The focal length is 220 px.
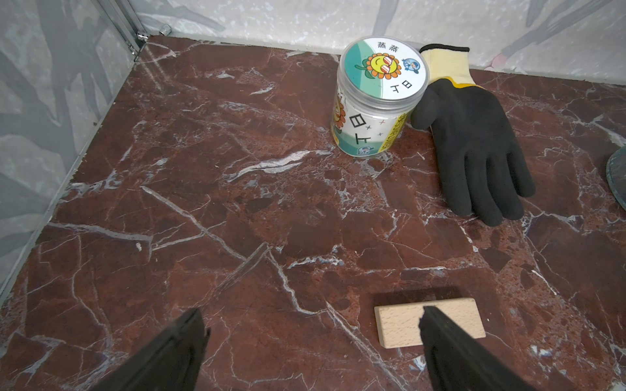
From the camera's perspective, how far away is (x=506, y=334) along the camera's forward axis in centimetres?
20.2

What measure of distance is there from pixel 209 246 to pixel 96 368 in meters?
0.120

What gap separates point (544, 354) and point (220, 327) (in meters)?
0.292

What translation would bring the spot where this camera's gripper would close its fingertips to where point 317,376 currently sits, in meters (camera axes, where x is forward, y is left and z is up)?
(0.088, -0.004, -0.093)

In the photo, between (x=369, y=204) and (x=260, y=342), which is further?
(x=369, y=204)

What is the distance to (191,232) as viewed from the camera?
0.224 meters

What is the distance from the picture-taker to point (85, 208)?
228 millimetres

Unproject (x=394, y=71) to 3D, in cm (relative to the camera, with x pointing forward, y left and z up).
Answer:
(20.0, -7.5, 10.5)

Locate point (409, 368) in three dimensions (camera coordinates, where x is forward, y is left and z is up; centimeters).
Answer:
(18.9, -8.5, -14.1)

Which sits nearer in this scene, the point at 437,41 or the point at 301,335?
the point at 301,335

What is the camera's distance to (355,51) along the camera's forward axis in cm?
20.8

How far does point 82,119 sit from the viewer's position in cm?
30.8

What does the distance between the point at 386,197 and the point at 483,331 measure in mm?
138

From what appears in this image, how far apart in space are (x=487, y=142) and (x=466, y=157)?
1.15 inches

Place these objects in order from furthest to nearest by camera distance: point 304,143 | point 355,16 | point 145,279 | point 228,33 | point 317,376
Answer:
point 228,33
point 355,16
point 304,143
point 145,279
point 317,376

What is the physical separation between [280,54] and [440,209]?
29.7cm

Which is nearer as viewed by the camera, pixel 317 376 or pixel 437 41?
pixel 317 376

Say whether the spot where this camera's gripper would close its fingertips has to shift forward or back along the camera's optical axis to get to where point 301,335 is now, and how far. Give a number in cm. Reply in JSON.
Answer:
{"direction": "forward", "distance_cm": 9.9}

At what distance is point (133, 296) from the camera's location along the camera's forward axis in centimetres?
20.0

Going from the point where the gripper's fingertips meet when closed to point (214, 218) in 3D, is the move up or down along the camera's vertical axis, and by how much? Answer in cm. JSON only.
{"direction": "up", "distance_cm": 2.7}

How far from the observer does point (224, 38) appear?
364 millimetres

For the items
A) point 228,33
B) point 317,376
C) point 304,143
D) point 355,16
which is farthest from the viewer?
point 228,33

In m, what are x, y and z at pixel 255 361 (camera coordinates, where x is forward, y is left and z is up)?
(0.185, 0.048, -0.133)

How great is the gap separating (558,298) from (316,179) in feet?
0.876

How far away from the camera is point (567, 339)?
203mm

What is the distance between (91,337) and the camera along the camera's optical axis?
187 millimetres

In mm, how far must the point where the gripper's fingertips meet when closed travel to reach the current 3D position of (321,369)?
127
